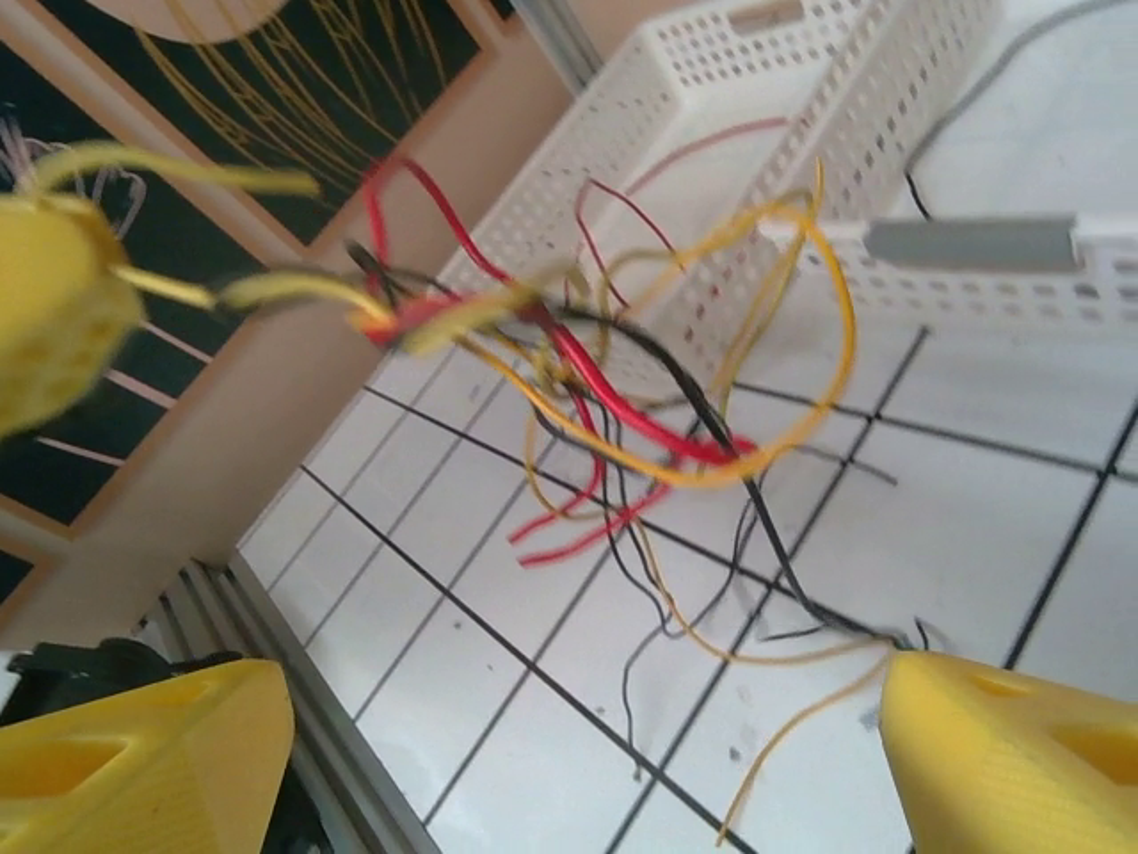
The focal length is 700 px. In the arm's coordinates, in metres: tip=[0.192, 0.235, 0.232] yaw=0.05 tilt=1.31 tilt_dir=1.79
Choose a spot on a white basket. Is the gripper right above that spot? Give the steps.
White basket: pixel (863, 72)
Spot straight below the gripper: below the image
Error right in the image ≈ 0.114 m
Error up in the image ≈ 0.371 m
Image right, in the arm's axes = (cos(yaw), sin(yaw)) = (cos(0.05), sin(0.05)) = (0.999, 0.050)
Image up, in the arm's axes = (-sin(yaw), cos(yaw)) = (-0.050, 0.999)
Move = error right × image right + error up × image up = 0.114 × (0.999, 0.050) + 0.371 × (-0.050, 0.999) = (0.095, 0.376) m
Goal = tip + move = (0.192, 0.235) + (0.095, 0.376) = (0.287, 0.611) m
Length of the move = √(0.095² + 0.376²) = 0.388 m
Lined up (within 0.02 m)? 0.388 ≥ 0.02, so no
